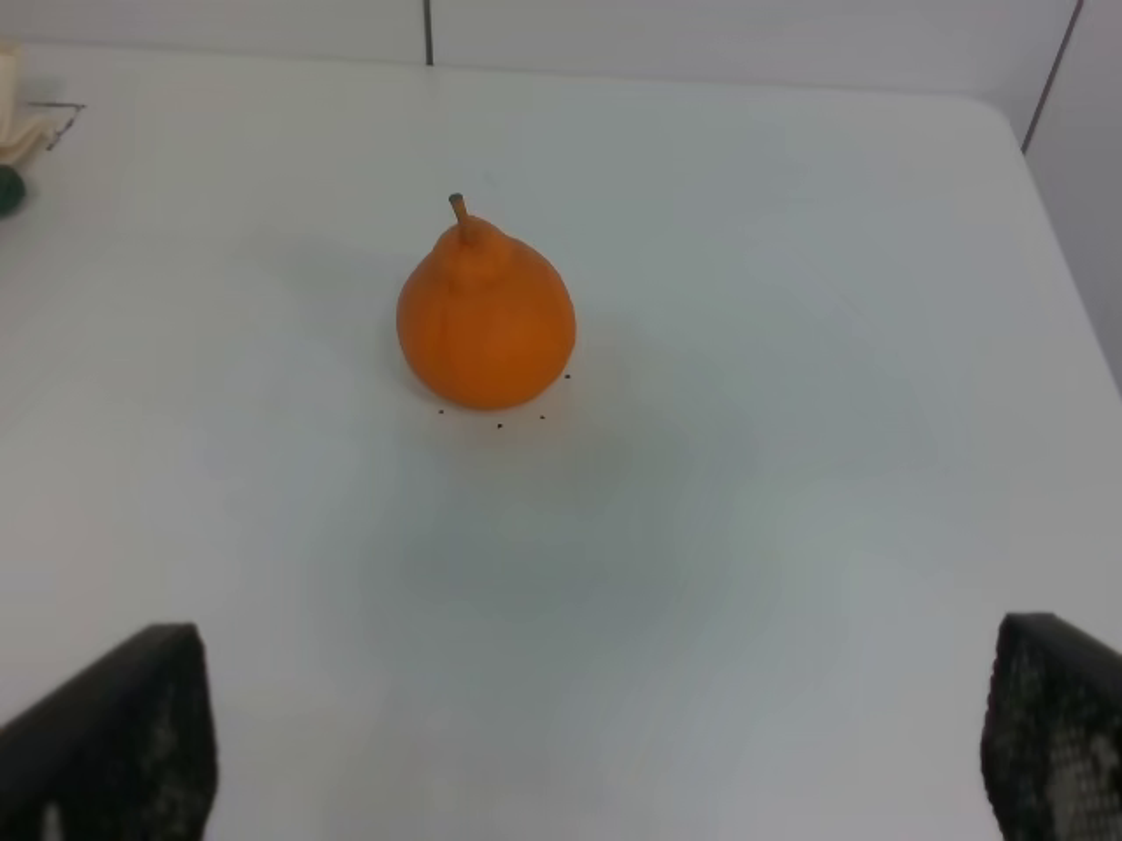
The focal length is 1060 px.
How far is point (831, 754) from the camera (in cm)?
40.0
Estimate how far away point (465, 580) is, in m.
0.447
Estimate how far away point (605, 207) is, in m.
0.631
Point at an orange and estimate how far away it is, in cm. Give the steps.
Pixel: (484, 325)
Edge pixels: (414, 270), (559, 377)
Apparent span = sqrt((559 - 414)**2 + (377 - 270)**2) = 180 px
Real span ~ 8.2 cm
Distance from the camera = focal length * real span / apparent span = 1060 * 8.2 / 180 = 48.3 cm
